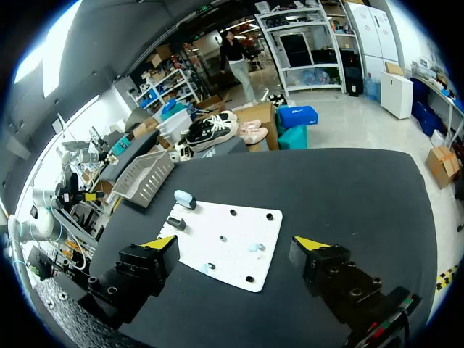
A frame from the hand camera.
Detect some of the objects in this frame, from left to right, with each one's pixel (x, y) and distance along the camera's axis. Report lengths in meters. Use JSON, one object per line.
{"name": "gray plastic basket", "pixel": [138, 183], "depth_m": 0.675}
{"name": "cardboard box", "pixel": [150, 125], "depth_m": 2.024}
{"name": "white plastic bin", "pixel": [170, 130], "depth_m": 1.650}
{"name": "black sneaker", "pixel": [217, 130], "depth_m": 0.780}
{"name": "black sneaker", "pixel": [225, 115], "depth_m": 0.841}
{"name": "white pegboard", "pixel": [235, 246], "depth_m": 0.271}
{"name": "pink sneaker", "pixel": [251, 136], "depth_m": 0.892}
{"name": "pink sneaker", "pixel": [254, 125], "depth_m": 0.978}
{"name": "cardboard box", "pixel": [265, 113], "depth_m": 1.126}
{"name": "blue box", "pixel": [295, 116], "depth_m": 1.137}
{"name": "teal box", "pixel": [295, 138], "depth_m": 1.139}

